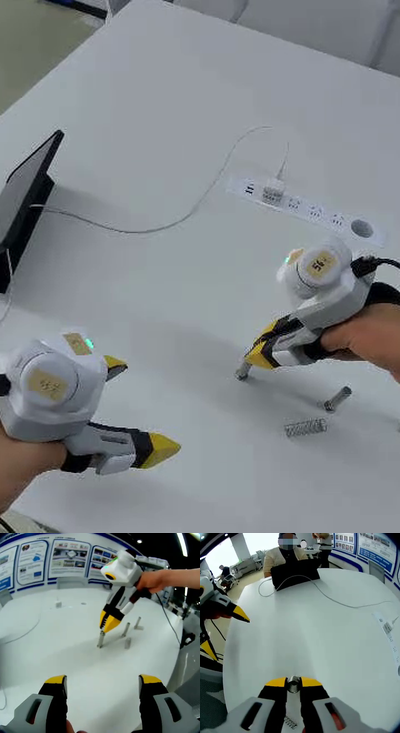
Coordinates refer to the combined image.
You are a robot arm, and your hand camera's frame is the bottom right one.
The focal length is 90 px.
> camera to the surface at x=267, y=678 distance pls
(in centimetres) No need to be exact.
Around 17 centimetres
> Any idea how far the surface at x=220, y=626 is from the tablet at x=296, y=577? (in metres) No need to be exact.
Around 2.08 metres
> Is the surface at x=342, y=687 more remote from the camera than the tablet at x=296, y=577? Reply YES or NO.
NO
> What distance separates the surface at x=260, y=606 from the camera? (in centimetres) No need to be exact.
Around 30 centimetres
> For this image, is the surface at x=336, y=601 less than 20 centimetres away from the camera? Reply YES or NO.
NO
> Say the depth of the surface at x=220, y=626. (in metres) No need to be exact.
Around 1.39 metres
